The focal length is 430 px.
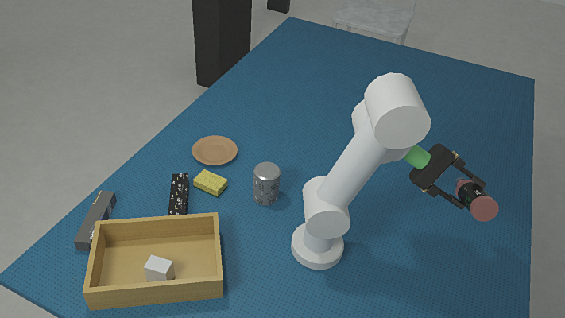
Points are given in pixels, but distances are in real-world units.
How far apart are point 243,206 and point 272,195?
91mm

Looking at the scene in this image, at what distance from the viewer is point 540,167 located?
244.9 centimetres

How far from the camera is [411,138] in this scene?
0.82 meters

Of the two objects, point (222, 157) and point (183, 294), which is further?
point (222, 157)

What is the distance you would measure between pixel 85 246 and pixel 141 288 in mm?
230

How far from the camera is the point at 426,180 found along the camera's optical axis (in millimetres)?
968

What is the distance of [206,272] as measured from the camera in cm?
104.4

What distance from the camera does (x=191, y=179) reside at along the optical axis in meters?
1.28

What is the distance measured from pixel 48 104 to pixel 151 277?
77.47 inches

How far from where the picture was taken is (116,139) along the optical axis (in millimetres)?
2333

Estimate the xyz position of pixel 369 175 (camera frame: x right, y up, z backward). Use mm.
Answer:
(184, -34, -910)

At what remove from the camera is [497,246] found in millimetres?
1187

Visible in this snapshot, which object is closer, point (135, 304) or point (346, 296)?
point (135, 304)

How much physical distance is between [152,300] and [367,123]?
2.017 feet

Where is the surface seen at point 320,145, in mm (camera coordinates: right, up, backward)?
(128, 47, -1452)

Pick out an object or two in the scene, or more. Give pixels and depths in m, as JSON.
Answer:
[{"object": "box", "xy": [179, 194], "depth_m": 1.183}, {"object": "sponge", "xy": [210, 183], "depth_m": 1.233}, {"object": "bottle", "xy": [476, 199], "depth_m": 0.942}, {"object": "can", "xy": [266, 183], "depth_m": 1.162}]

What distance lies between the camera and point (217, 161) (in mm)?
1334

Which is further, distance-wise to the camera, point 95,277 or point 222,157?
point 222,157
